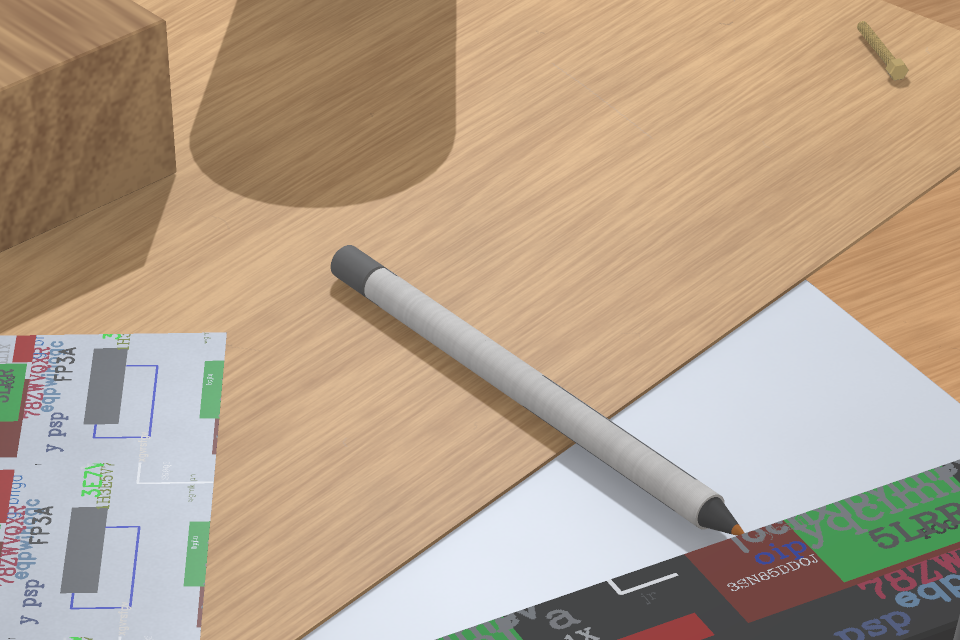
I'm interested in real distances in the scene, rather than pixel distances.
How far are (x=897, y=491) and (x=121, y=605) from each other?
0.541 ft

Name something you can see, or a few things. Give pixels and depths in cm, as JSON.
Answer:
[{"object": "pen", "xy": [535, 392], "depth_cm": 82.9}]

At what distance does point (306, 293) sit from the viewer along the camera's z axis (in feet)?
2.873

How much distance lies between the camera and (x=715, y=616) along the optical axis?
71.2cm

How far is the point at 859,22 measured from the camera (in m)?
0.970

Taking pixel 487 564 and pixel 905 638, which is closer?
pixel 905 638

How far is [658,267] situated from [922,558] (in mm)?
173

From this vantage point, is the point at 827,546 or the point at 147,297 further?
the point at 147,297

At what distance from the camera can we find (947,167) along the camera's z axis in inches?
36.13

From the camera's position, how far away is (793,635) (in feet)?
2.320

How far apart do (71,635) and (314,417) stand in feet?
0.296

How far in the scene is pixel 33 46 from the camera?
88.5 centimetres

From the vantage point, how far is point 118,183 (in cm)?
90.8

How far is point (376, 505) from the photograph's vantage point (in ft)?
2.650

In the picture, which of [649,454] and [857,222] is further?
[857,222]

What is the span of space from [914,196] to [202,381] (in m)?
0.185

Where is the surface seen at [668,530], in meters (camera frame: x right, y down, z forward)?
(0.041, 0.045, 0.801)

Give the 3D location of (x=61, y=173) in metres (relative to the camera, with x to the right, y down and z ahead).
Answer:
(-0.101, -0.035, 0.894)
